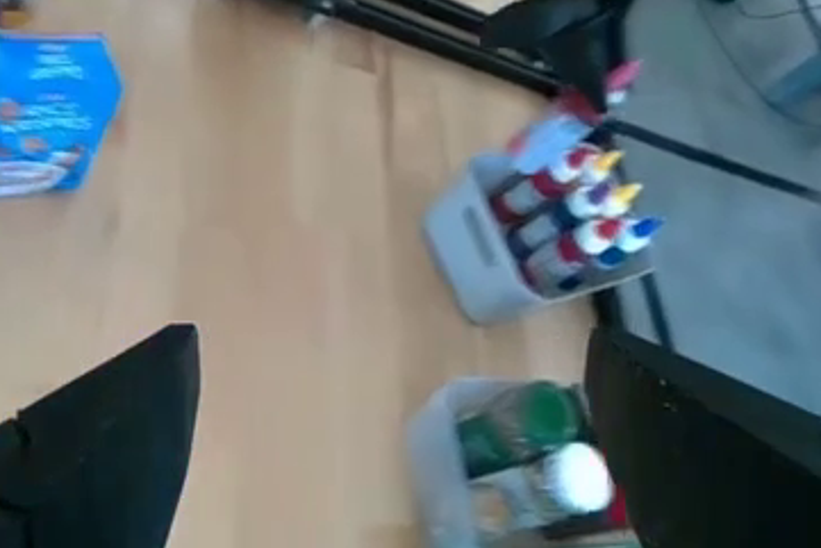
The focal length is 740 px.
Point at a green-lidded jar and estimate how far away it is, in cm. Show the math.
Pixel: (524, 421)
Edges: (507, 389), (530, 460)
Size in the image = √((530 − 507)² + (460 − 389)²) = 75 px
Actual size ≈ 5.0 cm
Depth = focal length × actual size / size in the image = 740 × 5.0 / 75 = 49.3 cm
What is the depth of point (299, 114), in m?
0.668
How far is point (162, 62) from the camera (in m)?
0.619
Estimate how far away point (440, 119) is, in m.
0.762
